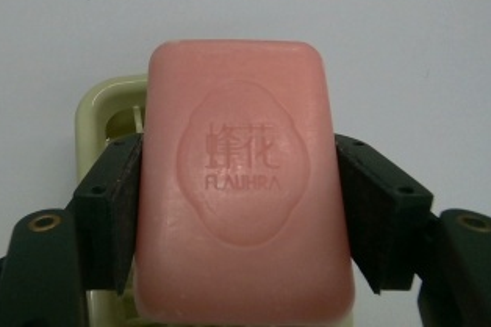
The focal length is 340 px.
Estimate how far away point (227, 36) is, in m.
0.206
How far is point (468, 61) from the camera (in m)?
0.210
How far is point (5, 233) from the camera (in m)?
0.145
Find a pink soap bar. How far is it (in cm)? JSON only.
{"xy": [243, 258], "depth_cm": 6.9}
